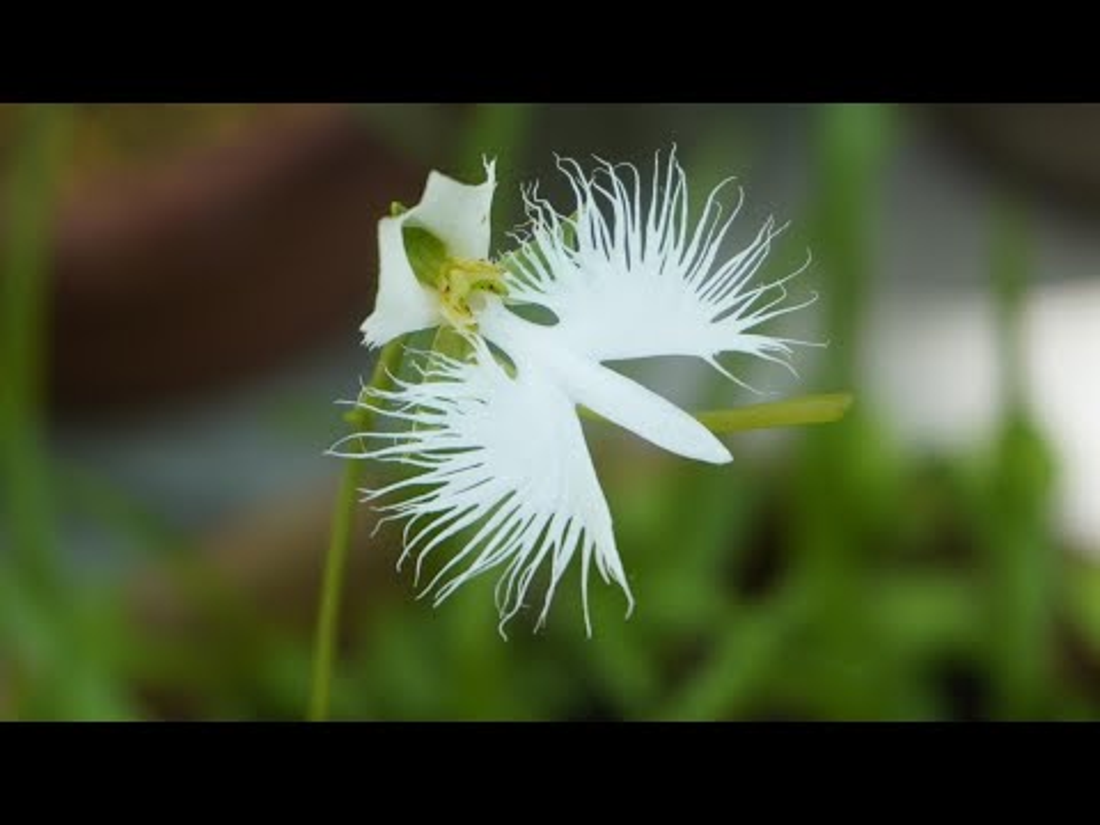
**Q: distance between the white petal seen at (x=647, y=271) and the white flower seen at (x=558, y=367)?**
0.6 inches

**In this picture, how far from the camera is the white flower seen at (x=558, y=367)?**
6.9 inches

**Can you estimate how far the green flower stem seen at (x=340, y=548) is from the point at (x=505, y=390)?**
0.8 inches

**From this vantage point, how far off is the white petal seen at (x=647, y=271)?**
7.3 inches

**Along the viewing direction, how far away is the green flower stem seen at (x=340, y=548)?**
6.5 inches

**How far away does the point at (x=505, y=390) sit from the point where this was shot?**
7.0 inches

